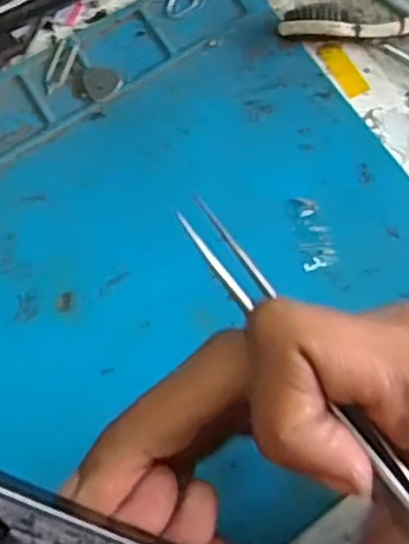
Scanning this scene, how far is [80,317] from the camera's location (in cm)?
27.9

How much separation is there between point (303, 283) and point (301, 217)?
0.024m

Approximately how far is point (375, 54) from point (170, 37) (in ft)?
0.279

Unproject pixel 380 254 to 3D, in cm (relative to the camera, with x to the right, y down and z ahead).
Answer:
(6.5, -0.7, 27.8)

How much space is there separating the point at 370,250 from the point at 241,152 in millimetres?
61

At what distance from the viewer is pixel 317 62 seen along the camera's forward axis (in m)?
0.293

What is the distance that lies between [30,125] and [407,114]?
0.149m

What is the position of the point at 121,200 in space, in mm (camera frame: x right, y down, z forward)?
(-31, -27, 284)

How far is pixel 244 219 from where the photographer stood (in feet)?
0.929

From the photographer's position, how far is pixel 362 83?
0.291 metres

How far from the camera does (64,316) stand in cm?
28.0

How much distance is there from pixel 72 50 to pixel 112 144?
0.046m

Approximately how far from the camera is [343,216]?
28.1cm

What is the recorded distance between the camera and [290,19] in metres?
0.290

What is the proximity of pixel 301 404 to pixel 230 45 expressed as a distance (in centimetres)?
18.1

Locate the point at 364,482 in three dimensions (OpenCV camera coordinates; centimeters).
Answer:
(3.3, 4.1, 16.2)

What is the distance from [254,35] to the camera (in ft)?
0.970

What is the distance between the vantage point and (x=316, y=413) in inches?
6.30
